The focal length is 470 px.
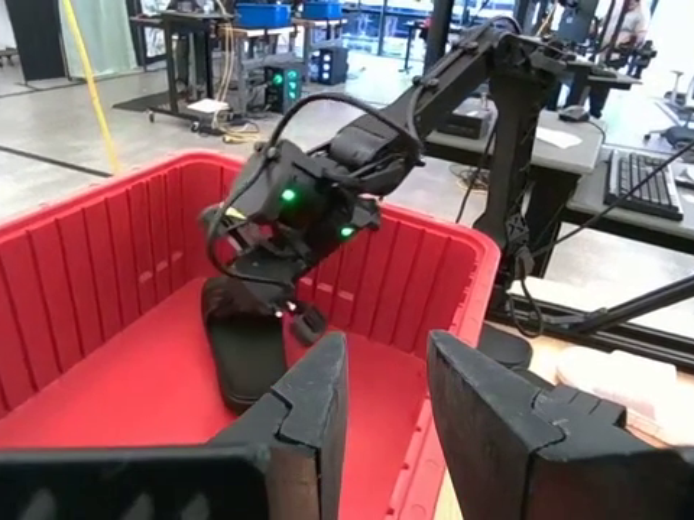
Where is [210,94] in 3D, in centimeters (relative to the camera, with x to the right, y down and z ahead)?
(-138.0, -167.0, 471.7)

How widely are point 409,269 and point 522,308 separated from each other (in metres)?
0.30

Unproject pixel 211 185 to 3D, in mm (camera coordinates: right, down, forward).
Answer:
(-190, -105, 658)

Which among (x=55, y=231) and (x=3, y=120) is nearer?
(x=55, y=231)

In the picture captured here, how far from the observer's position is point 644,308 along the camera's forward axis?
26.89 inches

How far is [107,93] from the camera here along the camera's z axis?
16.507 ft

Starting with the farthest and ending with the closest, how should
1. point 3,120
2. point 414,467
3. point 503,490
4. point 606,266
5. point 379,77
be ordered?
point 379,77 → point 3,120 → point 606,266 → point 414,467 → point 503,490

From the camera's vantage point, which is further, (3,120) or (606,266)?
(3,120)

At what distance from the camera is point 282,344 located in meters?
0.60

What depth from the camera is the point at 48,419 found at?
1.612 feet

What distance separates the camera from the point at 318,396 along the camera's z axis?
0.07 metres

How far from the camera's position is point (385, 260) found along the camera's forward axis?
59.2cm

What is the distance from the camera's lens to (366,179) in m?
0.43

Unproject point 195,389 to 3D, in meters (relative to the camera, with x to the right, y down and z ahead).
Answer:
(-0.179, 0.153, 0.550)

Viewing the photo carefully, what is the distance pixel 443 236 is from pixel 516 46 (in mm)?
219

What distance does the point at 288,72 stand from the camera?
15.610ft

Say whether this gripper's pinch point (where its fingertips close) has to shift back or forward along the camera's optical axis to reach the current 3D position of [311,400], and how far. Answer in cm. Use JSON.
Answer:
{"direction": "back", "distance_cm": 3.9}

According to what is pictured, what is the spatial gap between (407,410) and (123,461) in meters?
0.56

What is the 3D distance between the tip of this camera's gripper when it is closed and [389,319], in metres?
0.52

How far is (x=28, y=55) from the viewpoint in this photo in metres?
4.91

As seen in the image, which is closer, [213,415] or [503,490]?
[503,490]

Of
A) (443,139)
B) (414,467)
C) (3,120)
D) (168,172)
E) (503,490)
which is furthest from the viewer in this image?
(3,120)

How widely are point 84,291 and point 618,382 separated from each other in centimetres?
66.3

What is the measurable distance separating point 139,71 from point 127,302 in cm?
615.1

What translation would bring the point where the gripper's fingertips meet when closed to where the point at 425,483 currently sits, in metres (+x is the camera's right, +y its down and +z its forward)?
(0.030, 0.092, 0.123)

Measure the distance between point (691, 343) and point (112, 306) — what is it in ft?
2.79

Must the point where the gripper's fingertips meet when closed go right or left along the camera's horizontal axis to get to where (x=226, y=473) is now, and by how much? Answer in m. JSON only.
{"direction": "left", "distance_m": 0.018}
